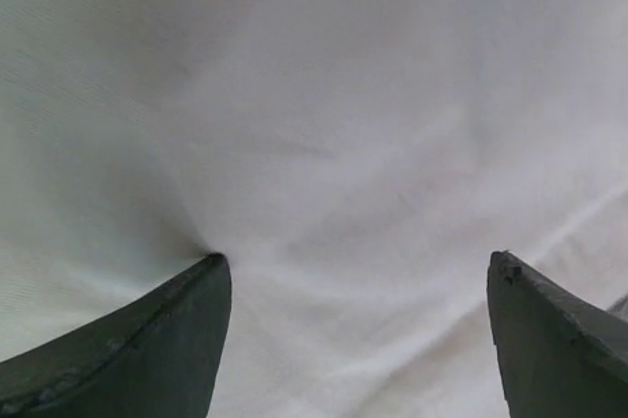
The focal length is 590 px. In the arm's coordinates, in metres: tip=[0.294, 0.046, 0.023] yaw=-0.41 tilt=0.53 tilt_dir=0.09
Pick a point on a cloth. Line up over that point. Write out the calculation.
Cloth: at (354, 73)
Where the gripper would land: (337, 242)
Error right in the image ≈ 0.006 m
Error up in the image ≈ 0.047 m
Image right, in the arm's axes = (cos(yaw), sin(yaw)) = (cos(-0.41), sin(-0.41)) = (0.917, -0.399)
Image up, in the arm's axes = (-sin(yaw), cos(yaw)) = (0.399, 0.917)
Move = error right · image right + error up · image up = 0.006 · (0.917, -0.399) + 0.047 · (0.399, 0.917) = (0.024, 0.041) m
New position = tip + move = (0.294, 0.046) + (0.024, 0.041) = (0.318, 0.087) m
Length of the move = √(0.024² + 0.041²) = 0.048 m
Lined up to begin with (within 0.02 m)? 0.048 ≥ 0.02, so no
